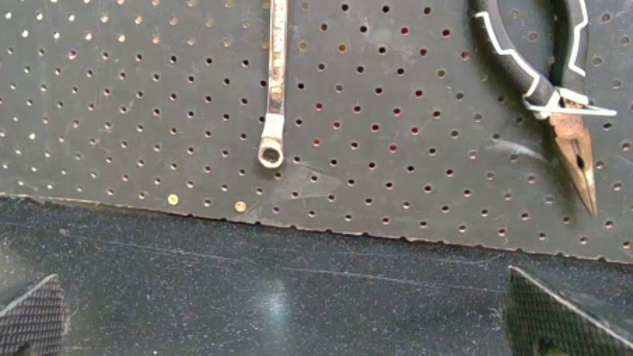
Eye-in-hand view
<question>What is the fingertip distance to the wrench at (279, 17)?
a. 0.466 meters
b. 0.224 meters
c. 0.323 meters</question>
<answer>b. 0.224 meters</answer>
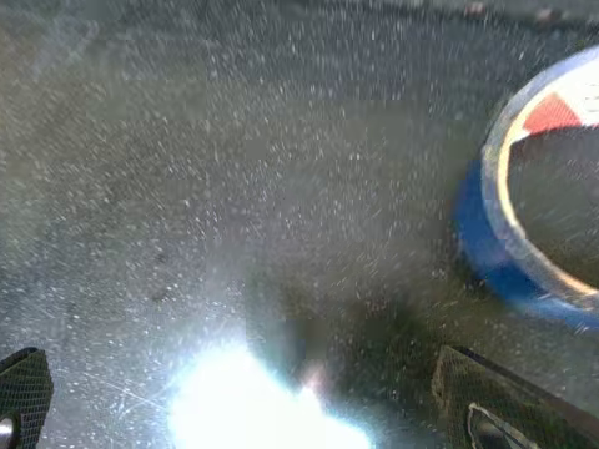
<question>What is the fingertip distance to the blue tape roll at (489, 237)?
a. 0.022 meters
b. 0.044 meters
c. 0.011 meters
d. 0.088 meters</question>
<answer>d. 0.088 meters</answer>
